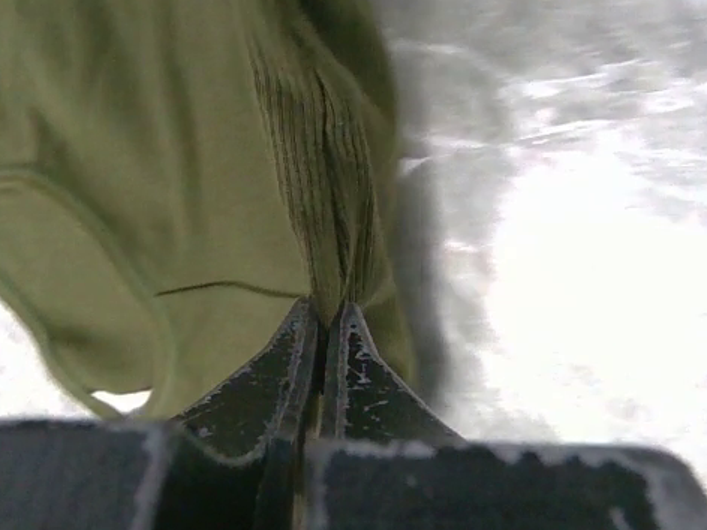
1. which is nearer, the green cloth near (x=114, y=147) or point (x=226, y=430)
Point (x=226, y=430).
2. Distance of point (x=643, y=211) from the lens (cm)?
Roughly 20 cm.
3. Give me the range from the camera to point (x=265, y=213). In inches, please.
Roughly 9 in.
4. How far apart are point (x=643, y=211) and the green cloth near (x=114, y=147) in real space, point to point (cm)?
Roughly 19 cm.
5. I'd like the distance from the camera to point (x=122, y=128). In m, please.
Roughly 0.24 m.
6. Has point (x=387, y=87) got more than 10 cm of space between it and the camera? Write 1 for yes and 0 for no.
1
